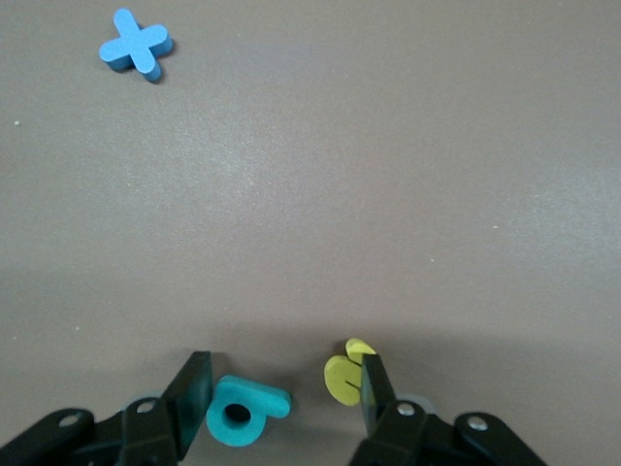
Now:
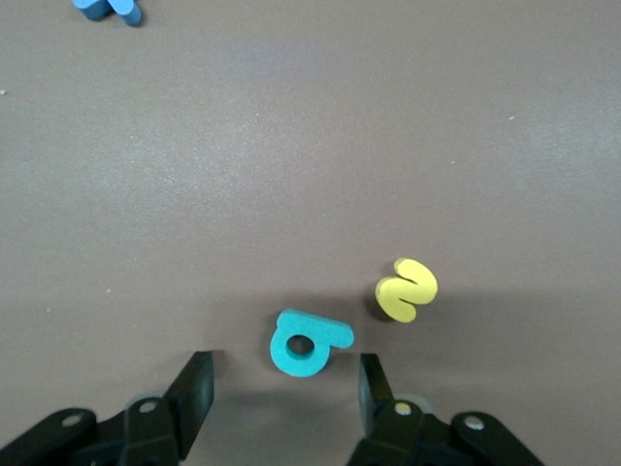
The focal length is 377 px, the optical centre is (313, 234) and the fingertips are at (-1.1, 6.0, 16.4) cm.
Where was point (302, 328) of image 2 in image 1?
[239, 397]
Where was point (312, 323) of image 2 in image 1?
[250, 393]
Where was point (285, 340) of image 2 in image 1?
[222, 409]
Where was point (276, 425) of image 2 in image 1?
out of view
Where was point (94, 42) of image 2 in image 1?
[112, 91]
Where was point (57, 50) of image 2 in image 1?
[76, 93]
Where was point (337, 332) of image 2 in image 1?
[274, 402]
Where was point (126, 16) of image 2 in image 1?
[146, 74]
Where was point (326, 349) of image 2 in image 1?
[262, 418]
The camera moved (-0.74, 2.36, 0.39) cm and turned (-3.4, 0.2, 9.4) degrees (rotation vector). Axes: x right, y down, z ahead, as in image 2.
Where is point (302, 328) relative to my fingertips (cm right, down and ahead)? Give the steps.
Match in image 1: (239, 397)
Lens distortion: small
With the camera's turn undone = (239, 397) rotated by (3.4, -0.2, -9.4) degrees = (265, 381)
Disparity in y = 381 - 328 = 53 px
Pixels from centre = 381 - 234 = 147 px
Depth = (focal length * move down - pixels from centre * move ahead) / disparity = (377 * 2.36 - 147 * 0.39) / 53 = (889.72 - 57.33) / 53 = 832.39 / 53 = 15.7 cm
Right of the camera = (x - centre x) * depth / focal length = (302 - 313) * 15.7 / 377 = -0.5 cm
Down from the camera = (y - centre y) * depth / focal length = (328 - 234) * 15.7 / 377 = 3.9 cm
From the fingertips = (right, down, depth) - fingertips = (-0.5, 3.9, 15.7) - (-1.1, 6.0, 16.4) = (0.6, -2.1, -0.7) cm
Between the fingers? no
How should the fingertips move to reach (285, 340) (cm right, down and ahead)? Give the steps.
Match in image 1: (222, 409)
Lens distortion: small
With the camera's turn undone = (222, 409) rotated by (3.4, -0.2, -9.4) degrees = (250, 395)
Disparity in y = 395 - 340 = 55 px
Pixels from centre = 395 - 234 = 161 px
Depth = (focal length * move down - pixels from centre * move ahead) / disparity = (377 * 2.36 - 161 * 0.39) / 55 = (889.72 - 62.79) / 55 = 826.93 / 55 = 15.0 cm
Right of the camera = (x - centre x) * depth / focal length = (285 - 313) * 15.0 / 377 = -1.1 cm
Down from the camera = (y - centre y) * depth / focal length = (340 - 234) * 15.0 / 377 = 4.2 cm
From the fingertips = (right, down, depth) - fingertips = (-1.1, 4.2, 15.0) - (-1.1, 6.0, 16.4) = (0.0, -1.8, -1.4) cm
Between the fingers? no
